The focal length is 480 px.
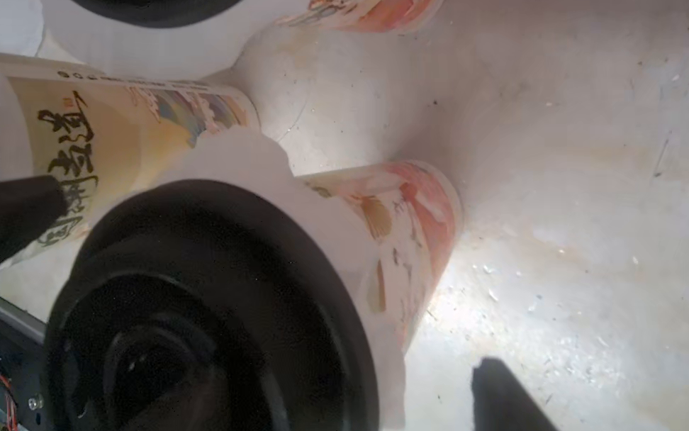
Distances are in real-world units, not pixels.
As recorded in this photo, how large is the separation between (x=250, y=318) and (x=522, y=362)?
211 mm

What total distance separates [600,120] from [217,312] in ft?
0.67

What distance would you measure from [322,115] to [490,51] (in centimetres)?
10.4

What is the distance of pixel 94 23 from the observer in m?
0.12

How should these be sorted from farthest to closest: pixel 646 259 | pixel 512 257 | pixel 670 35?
pixel 512 257
pixel 646 259
pixel 670 35

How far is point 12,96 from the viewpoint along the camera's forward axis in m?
0.16

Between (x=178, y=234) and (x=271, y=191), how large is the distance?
0.02 metres

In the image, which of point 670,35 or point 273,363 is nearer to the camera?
point 273,363

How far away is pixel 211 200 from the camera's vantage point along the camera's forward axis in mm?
107

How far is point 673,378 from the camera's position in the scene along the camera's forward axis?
0.786 feet

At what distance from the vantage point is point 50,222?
0.12m

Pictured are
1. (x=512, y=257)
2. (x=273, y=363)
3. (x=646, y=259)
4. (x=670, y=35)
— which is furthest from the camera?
(x=512, y=257)

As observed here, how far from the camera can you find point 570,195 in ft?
0.79

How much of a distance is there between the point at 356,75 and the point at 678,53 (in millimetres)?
158

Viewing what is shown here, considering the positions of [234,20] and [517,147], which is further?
[517,147]

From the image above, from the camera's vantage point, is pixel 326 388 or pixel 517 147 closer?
pixel 326 388

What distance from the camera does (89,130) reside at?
19.0 cm

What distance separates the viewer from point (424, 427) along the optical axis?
0.30 metres

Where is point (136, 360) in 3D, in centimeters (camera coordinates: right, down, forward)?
(-4.7, 3.0, 11.5)

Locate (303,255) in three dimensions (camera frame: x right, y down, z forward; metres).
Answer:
(-0.009, 0.007, 0.102)

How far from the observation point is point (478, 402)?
9.7cm

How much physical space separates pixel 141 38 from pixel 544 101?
0.19 m

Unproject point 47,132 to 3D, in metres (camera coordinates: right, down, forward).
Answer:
(-0.109, -0.029, 0.172)
